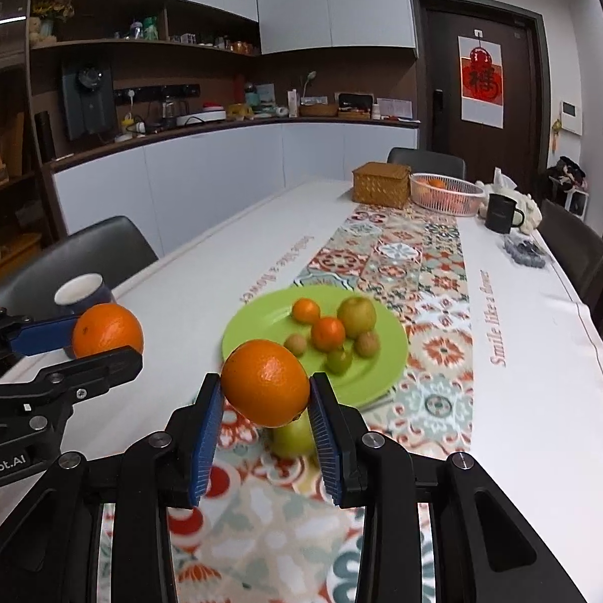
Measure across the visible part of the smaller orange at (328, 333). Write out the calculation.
True span ≈ 3.9 cm
Opposite edges: (311, 339), (344, 328)
Span in pixels = √((344 − 311)² + (339 − 328)²) = 35 px
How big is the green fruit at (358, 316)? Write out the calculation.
True span ≈ 4.4 cm
Opposite edges: (349, 297), (365, 331)
Span in pixels = √((365 − 349)² + (331 − 297)²) = 38 px
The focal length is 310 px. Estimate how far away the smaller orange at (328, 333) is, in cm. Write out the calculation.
Depth = focal length × true span / span in pixels = 310 × 3.9 / 35 = 34.5 cm
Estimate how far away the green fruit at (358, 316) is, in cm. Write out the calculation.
Depth = focal length × true span / span in pixels = 310 × 4.4 / 38 = 35.9 cm
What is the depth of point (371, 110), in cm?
169.1
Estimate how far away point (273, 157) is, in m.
1.838
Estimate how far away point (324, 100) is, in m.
1.850
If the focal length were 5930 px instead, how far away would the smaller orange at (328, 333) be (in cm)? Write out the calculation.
Depth = focal length × true span / span in pixels = 5930 × 3.9 / 35 = 660.8 cm
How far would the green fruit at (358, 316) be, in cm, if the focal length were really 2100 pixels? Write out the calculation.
Depth = focal length × true span / span in pixels = 2100 × 4.4 / 38 = 243.2 cm
